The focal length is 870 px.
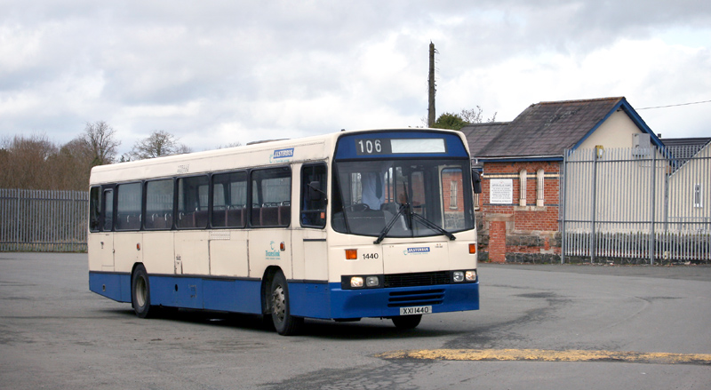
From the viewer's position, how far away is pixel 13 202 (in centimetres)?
3519

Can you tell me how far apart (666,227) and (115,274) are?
16.5 metres

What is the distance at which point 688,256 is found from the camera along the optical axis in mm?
25141

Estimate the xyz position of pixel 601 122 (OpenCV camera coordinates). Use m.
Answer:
(9.72, -2.88, 34.22)

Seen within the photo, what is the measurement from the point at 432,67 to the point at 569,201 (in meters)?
9.62

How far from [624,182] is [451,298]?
16.9m

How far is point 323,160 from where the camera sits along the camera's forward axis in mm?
11180

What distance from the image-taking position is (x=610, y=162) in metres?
26.9

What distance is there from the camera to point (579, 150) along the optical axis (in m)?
28.1

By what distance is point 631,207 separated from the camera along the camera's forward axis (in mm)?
26422

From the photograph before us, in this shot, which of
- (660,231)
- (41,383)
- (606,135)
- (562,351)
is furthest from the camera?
(606,135)

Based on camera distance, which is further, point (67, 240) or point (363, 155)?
point (67, 240)

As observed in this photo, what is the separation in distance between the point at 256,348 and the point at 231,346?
0.52m

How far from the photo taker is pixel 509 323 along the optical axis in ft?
41.5

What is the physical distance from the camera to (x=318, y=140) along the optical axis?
37.3ft

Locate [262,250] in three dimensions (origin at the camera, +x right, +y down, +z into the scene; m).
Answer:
(-1.31, 0.79, 12.18)

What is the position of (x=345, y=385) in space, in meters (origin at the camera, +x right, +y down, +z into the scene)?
(-0.09, 1.71, 7.76)

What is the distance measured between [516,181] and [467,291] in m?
22.1

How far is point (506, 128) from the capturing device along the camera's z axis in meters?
36.2

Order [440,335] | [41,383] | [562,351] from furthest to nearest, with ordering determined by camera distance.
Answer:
1. [440,335]
2. [562,351]
3. [41,383]

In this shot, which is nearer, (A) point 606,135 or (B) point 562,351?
(B) point 562,351

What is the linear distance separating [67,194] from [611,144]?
22976 millimetres

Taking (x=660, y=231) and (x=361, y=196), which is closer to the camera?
(x=361, y=196)
